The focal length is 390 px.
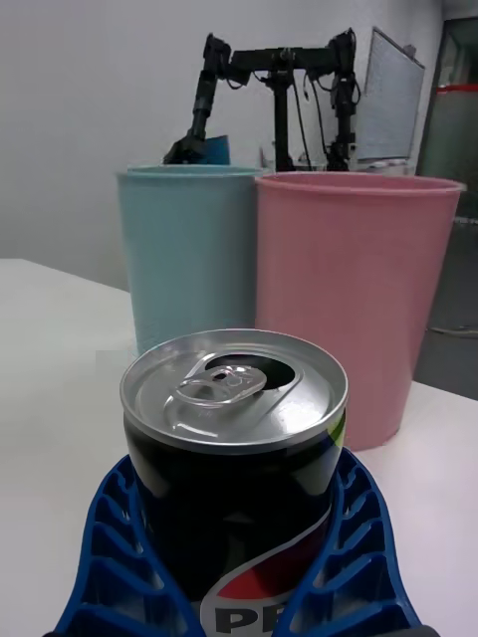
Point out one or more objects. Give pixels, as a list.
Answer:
- can (235, 439)

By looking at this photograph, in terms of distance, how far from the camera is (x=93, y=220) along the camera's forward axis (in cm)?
162.5

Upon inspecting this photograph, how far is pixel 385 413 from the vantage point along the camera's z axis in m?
0.336

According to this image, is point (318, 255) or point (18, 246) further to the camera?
point (18, 246)

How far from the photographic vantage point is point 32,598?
0.229 meters

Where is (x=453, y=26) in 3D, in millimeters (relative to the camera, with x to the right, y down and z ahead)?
(3181, -4311, 5647)

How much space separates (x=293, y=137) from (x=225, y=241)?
267.8cm

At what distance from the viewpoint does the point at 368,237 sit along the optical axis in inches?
10.30

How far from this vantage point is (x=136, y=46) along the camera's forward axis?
5.220 feet

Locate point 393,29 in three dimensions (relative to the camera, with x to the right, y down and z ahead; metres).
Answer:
(1.612, -2.977, 3.928)

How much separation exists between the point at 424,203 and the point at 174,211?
20.7 centimetres

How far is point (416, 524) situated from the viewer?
278 millimetres

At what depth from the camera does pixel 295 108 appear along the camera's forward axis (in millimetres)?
2704

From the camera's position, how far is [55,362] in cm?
47.6

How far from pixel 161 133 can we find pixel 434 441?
6.005 feet

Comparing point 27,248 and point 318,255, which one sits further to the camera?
point 27,248

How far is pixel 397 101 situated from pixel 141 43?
2.937m

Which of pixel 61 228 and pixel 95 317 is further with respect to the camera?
pixel 61 228
